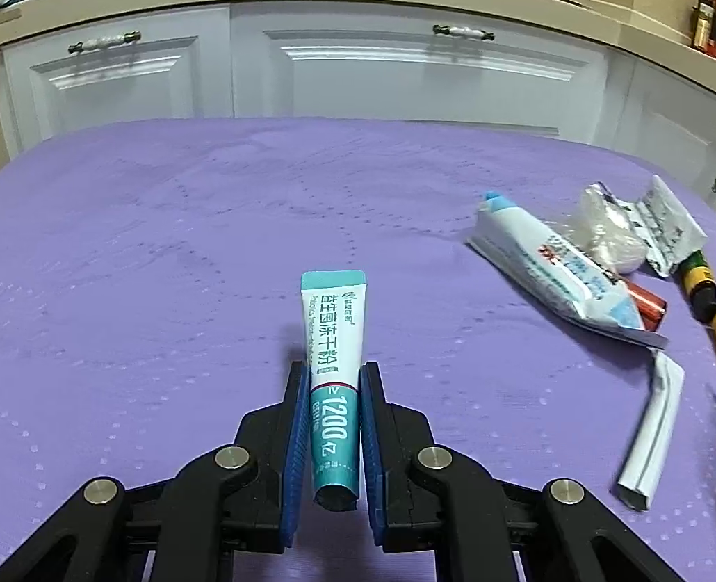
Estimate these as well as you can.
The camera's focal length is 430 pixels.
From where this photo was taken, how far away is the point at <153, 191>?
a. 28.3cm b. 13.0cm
a. 28.3cm
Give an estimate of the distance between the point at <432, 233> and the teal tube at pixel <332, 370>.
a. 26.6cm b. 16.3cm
b. 16.3cm
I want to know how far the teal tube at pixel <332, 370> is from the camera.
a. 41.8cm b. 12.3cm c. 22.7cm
b. 12.3cm
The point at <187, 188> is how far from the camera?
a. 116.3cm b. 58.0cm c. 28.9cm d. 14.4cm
c. 28.9cm
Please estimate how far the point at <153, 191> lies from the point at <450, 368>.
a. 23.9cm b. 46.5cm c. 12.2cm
a. 23.9cm
